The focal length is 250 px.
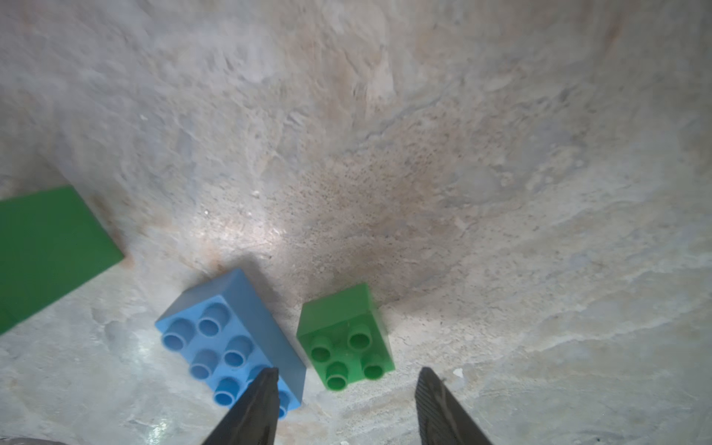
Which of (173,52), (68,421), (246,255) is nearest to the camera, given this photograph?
(173,52)

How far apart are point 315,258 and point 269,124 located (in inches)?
2.03

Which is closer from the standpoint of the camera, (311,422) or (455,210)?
(455,210)

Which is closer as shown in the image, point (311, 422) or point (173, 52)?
point (173, 52)

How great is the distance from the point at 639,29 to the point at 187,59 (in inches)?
5.68

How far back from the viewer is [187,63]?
81 millimetres

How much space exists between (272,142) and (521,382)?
0.552 feet

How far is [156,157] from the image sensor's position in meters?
0.09

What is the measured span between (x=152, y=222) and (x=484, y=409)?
0.19 metres

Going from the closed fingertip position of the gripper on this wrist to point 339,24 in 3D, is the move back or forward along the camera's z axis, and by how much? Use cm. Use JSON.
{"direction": "back", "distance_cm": 1.7}

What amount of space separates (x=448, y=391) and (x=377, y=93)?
9.4cm

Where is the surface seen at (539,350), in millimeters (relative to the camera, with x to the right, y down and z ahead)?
(99, 55, 127)

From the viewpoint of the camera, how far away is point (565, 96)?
86mm

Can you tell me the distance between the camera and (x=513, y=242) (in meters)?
0.10

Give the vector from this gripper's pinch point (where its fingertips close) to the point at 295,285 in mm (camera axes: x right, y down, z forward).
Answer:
(-24, -29, 17)

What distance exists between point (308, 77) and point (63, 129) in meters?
0.09

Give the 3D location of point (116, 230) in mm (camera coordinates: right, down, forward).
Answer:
(-94, -2, 102)

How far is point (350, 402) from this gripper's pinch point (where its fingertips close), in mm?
58

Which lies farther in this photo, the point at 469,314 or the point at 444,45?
the point at 469,314

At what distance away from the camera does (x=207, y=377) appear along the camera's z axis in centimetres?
10.0

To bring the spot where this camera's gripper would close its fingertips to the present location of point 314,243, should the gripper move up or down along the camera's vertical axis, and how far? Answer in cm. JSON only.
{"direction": "up", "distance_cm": 4.7}

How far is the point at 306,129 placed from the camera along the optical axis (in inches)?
3.49

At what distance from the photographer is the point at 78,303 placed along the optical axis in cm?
11.5

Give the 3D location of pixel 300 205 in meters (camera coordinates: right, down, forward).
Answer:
(-0.018, -0.011, 0.099)

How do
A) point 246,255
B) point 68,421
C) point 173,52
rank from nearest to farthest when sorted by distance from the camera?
point 173,52 → point 246,255 → point 68,421

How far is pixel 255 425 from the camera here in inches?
2.83

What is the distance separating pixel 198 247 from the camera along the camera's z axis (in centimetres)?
10.5
